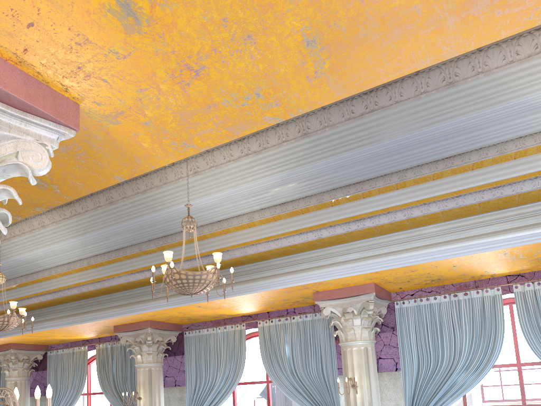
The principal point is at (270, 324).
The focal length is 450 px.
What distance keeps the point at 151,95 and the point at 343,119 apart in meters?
3.51

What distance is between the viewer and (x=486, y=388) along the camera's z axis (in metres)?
7.66

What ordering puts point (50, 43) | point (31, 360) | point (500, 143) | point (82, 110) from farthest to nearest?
point (31, 360)
point (500, 143)
point (82, 110)
point (50, 43)

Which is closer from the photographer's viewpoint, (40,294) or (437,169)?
(437,169)

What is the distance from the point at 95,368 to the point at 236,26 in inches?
459

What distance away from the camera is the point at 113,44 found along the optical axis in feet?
6.57

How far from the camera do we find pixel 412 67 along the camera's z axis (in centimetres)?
227

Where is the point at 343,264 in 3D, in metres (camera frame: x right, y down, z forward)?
(1.07, -0.88, 6.59)

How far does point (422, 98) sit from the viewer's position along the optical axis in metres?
4.91

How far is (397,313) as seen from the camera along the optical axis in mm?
7888

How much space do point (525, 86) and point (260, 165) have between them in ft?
10.00

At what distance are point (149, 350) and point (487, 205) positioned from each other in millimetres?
6982

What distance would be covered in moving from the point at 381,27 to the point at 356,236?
4.64 meters

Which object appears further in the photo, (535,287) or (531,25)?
(535,287)

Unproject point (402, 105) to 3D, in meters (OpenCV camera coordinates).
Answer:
(1.47, -2.43, 5.01)

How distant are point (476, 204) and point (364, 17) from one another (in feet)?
14.1

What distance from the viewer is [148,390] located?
964cm

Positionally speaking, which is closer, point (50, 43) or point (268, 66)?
point (50, 43)

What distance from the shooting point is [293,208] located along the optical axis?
6277mm

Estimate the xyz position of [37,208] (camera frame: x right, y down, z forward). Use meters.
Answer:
(-1.88, -0.94, 3.64)

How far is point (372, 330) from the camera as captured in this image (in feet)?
24.8

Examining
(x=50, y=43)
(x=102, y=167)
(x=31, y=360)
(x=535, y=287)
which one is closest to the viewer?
(x=50, y=43)

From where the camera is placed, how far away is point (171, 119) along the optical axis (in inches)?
101
